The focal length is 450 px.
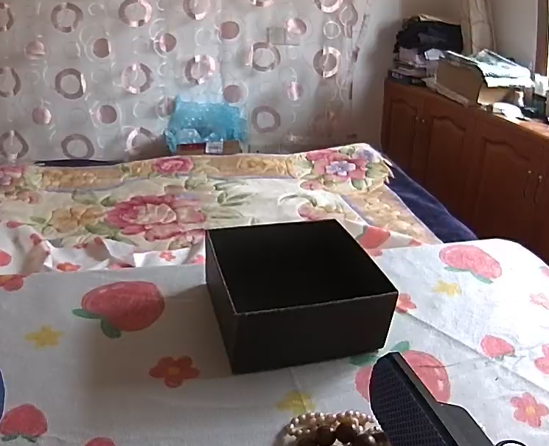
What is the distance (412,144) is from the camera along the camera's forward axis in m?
2.196

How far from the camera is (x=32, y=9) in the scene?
1.689 m

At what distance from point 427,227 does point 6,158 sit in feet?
6.237

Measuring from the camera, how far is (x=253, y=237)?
413 mm

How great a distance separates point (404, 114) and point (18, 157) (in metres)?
1.952

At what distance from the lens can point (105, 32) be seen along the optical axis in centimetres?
185.3

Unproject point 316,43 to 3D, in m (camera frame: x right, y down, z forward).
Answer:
(0.234, -0.886, 2.134)

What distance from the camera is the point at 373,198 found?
135.9 cm

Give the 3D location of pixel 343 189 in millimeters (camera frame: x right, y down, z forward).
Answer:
(220, -106, 1418)

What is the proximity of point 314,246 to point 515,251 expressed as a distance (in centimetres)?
28.7

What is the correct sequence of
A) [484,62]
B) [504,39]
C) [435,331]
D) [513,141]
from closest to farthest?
[435,331], [513,141], [484,62], [504,39]

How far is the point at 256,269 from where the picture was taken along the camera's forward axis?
41.9 cm

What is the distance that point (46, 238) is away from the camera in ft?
3.319

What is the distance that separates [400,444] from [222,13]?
2.174 meters

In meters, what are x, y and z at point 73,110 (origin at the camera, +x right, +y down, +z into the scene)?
(-0.934, -0.544, 1.949)

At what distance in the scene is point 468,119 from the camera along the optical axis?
1774 millimetres

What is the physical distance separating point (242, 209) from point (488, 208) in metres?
1.074

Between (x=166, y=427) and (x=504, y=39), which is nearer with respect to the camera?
(x=166, y=427)

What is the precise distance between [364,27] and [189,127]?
3.451 ft

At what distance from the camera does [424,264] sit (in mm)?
482

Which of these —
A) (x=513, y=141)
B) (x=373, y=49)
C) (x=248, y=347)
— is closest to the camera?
(x=248, y=347)

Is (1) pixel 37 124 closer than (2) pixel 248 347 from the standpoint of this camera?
No

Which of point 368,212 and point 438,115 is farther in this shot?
point 438,115
